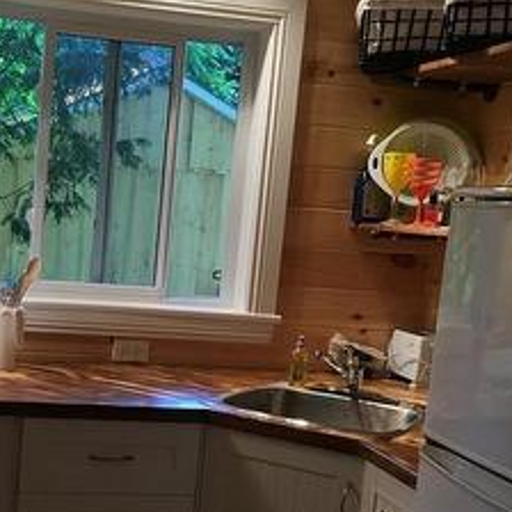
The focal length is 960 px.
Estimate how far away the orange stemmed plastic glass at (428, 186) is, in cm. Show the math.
Endpoints: (427, 157), (423, 225)
Physical size ≈ 20.4 cm
Size in the image = √((427 − 423)² + (225 − 157)²) = 68 px
Distance = focal length × physical size ÷ size in the image = 960 × 20.4 ÷ 68 = 288.0 cm
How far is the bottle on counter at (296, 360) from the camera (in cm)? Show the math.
Endpoints: (301, 334), (296, 385)
Physical size ≈ 15.5 cm
Size in the image = √((301 − 296)² + (385 − 334)²) = 51 px
Distance = focal length × physical size ÷ size in the image = 960 × 15.5 ÷ 51 = 291.8 cm
